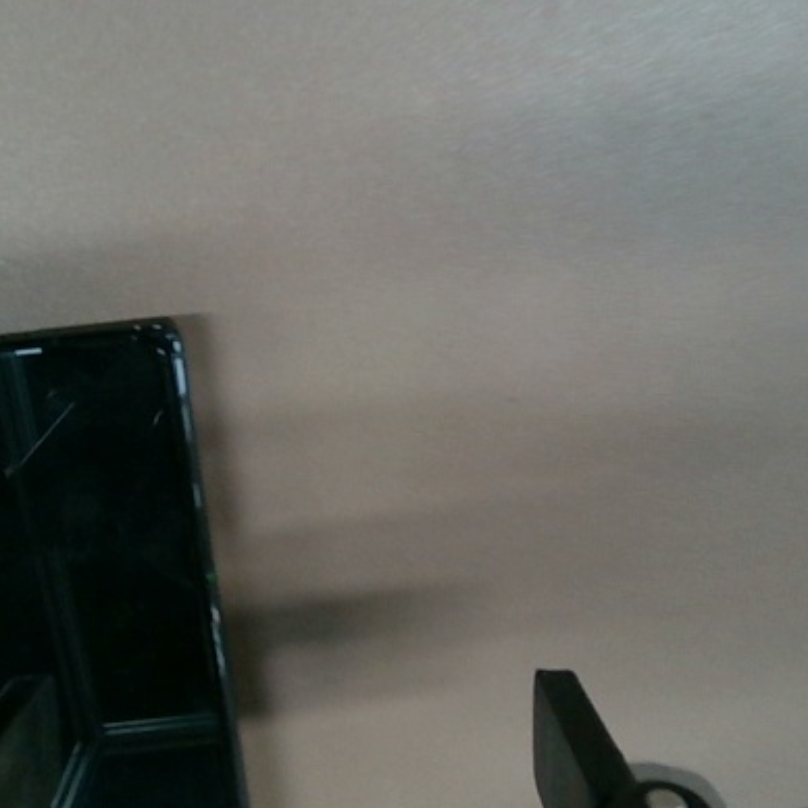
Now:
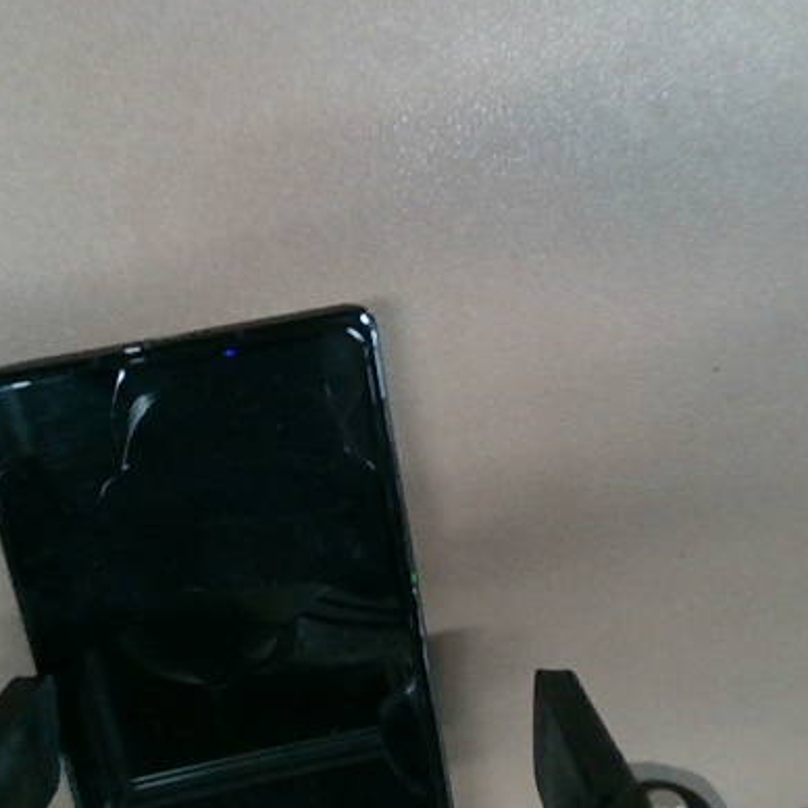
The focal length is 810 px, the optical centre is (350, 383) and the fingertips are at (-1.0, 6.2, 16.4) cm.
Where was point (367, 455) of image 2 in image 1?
[166, 450]
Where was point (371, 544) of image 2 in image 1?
[167, 530]
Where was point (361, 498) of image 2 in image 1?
[159, 489]
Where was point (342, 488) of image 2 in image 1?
[142, 479]
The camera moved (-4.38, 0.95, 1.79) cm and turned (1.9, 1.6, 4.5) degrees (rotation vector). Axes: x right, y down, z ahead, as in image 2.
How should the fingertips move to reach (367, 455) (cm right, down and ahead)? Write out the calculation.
Match in image 1: (166, 450)
Lens distortion: small
Without the rotation = (166, 450) rotated by (-1.9, -1.6, -4.5) degrees = (148, 493)
Shift in x = 148 - 367 = -219 px
Pixels from centre = 148 - 350 = -202 px
Depth = (focal length * move right - pixels from centre * move ahead) / shift = (810 * (-4.38) - (-202) * 1.79) / (-219) = (-3547.8 - (-361.58)) / (-219) = -3186.22 / (-219) = 14.5 cm
Right of the camera = (x - centre x) * depth / focal length = (367 - 350) * 14.5 / 810 = 0.3 cm
Down from the camera = (y - centre y) * depth / focal length = (455 - 383) * 14.5 / 810 = 1.3 cm
From the fingertips = (right, down, depth) - fingertips = (0.3, 1.3, 14.5) - (-1.0, 6.2, 16.4) = (1.3, -4.9, -1.9) cm
Between the fingers? no
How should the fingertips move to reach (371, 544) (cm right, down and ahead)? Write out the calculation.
Match in image 1: (167, 530)
Lens distortion: small
Without the rotation = (167, 530) rotated by (-1.9, -1.6, -4.5) degrees = (155, 574)
Shift in x = 155 - 371 = -216 px
Pixels from centre = 155 - 350 = -195 px
Depth = (focal length * move right - pixels from centre * move ahead) / shift = (810 * (-4.38) - (-195) * 1.79) / (-216) = (-3547.8 - (-349.05)) / (-216) = -3198.75 / (-216) = 14.8 cm
Right of the camera = (x - centre x) * depth / focal length = (371 - 350) * 14.8 / 810 = 0.4 cm
Down from the camera = (y - centre y) * depth / focal length = (544 - 383) * 14.8 / 810 = 2.9 cm
From the fingertips = (right, down, depth) - fingertips = (0.4, 2.9, 14.8) - (-1.0, 6.2, 16.4) = (1.4, -3.3, -1.6) cm
Between the fingers? no
